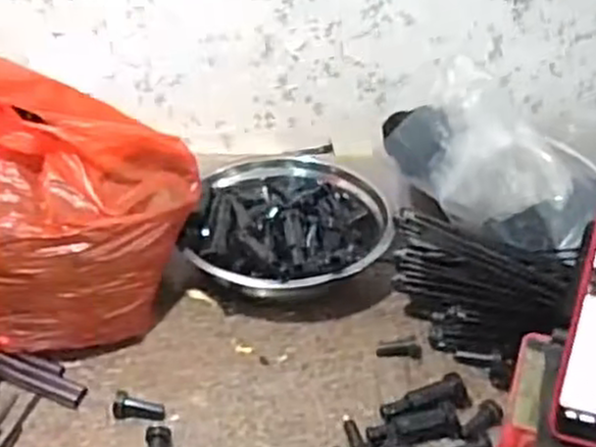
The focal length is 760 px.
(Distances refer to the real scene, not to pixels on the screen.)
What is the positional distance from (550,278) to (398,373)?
14.1 cm

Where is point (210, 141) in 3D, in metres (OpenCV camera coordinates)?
(-0.092, -0.083, 0.804)

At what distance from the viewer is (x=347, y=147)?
0.818 meters

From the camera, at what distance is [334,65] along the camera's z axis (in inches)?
30.37

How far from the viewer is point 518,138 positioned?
0.682 m

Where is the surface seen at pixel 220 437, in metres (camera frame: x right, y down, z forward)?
(-0.058, 0.160, 0.557)

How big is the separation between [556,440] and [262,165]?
1.199 feet

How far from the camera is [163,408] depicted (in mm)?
576

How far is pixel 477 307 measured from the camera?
631 millimetres

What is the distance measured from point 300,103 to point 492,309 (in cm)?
30.3

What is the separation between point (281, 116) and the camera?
80.1 centimetres

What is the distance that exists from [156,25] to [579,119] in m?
0.441

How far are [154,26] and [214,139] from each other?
0.126m

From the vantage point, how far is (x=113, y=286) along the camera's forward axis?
591 millimetres

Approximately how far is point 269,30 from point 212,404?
0.366 m

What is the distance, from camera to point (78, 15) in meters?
0.734

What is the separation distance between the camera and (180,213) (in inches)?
24.68

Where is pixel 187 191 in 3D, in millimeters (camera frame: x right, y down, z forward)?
(-92, -25, 638)
